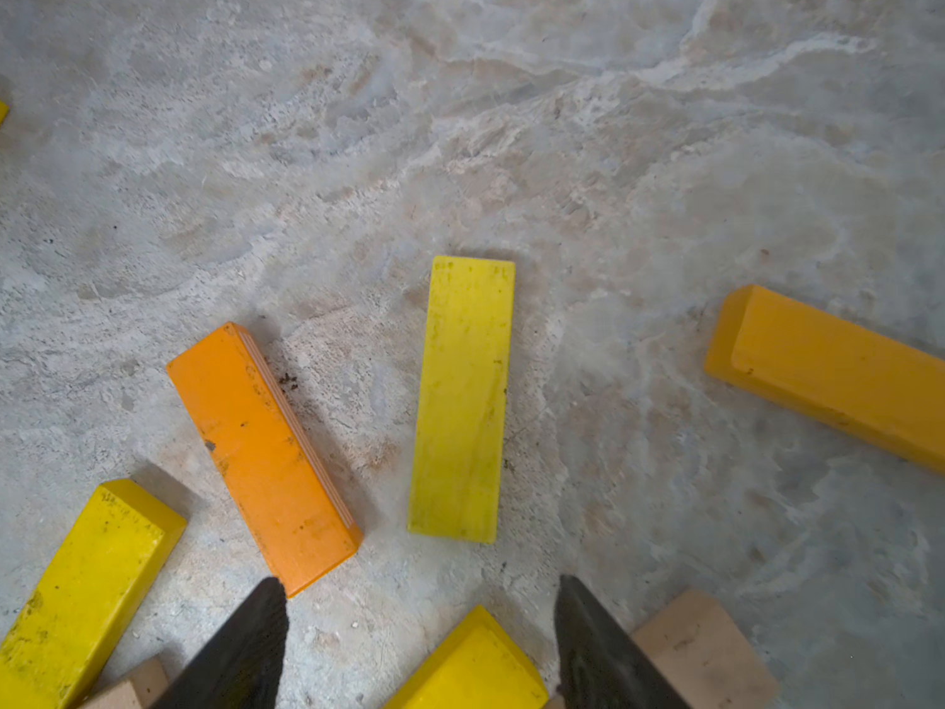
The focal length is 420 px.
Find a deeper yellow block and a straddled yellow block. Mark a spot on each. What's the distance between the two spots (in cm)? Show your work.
Deeper yellow block: at (43, 670), depth ≈ 14.1 cm
Straddled yellow block: at (467, 342), depth ≈ 14.9 cm
Difference across the image ≈ 17.5 cm
Depth difference = 14.9 - 14.1 = 0.8 cm
Distance = sqrt(difference across the image^2 + depth difference^2) = sqrt(17.5^2 + 0.8^2) = 17.5 cm
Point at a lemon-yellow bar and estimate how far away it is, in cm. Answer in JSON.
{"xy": [475, 673], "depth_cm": 13.3}
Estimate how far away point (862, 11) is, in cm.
17.6
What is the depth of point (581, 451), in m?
0.157
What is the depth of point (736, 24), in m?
0.178
